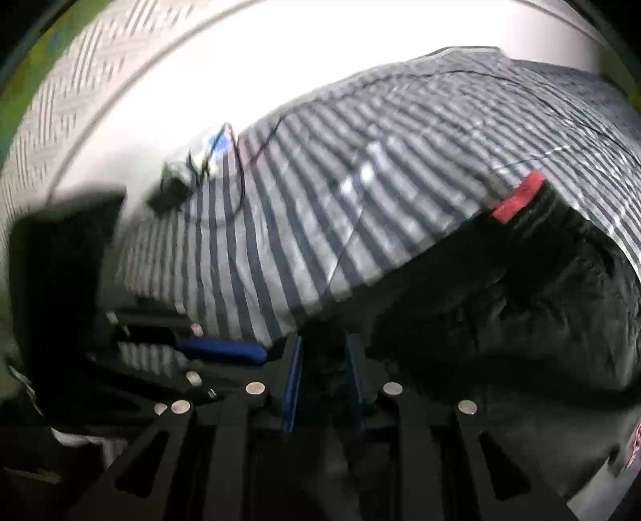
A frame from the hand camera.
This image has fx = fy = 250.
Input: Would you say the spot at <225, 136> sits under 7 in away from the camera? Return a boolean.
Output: false
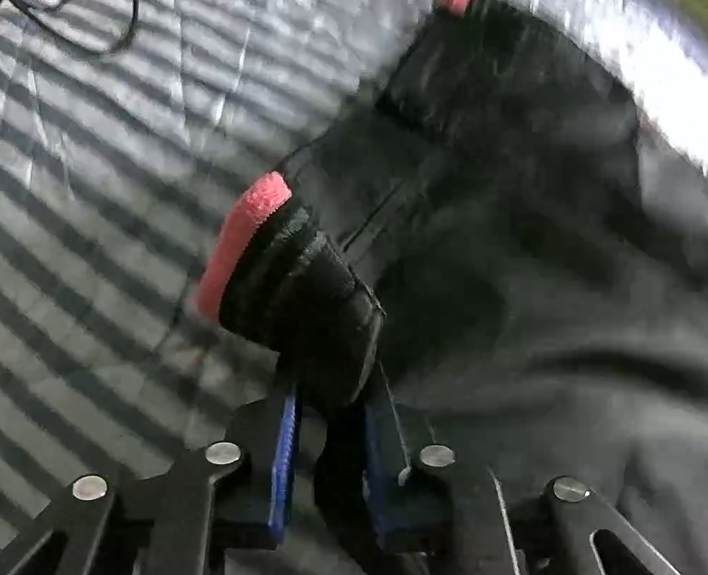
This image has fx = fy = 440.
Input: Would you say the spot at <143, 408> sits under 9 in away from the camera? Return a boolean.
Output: true
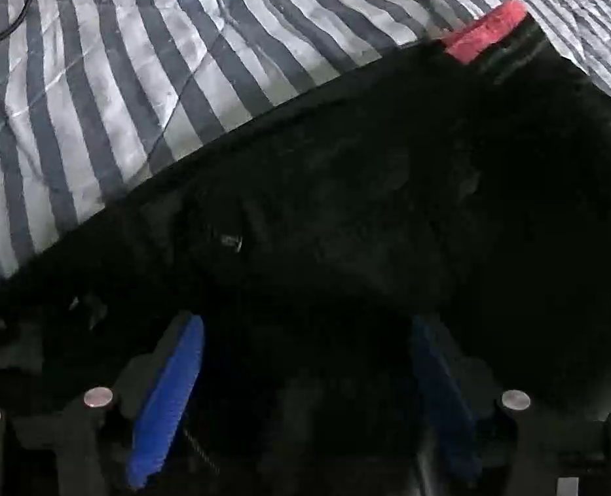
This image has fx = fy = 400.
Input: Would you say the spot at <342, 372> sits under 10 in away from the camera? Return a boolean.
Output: true
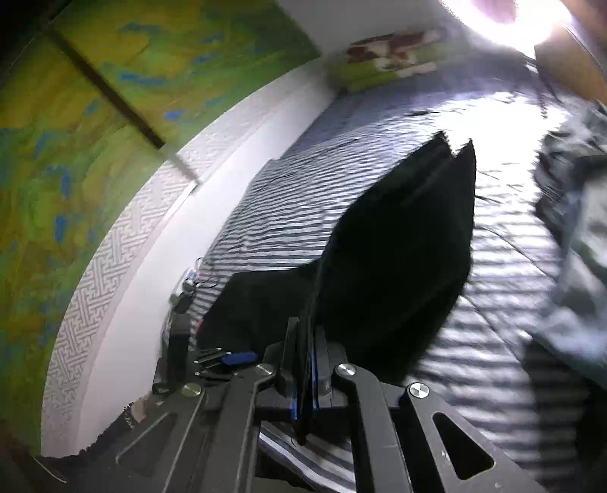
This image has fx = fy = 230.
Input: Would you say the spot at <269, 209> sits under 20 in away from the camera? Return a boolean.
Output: false
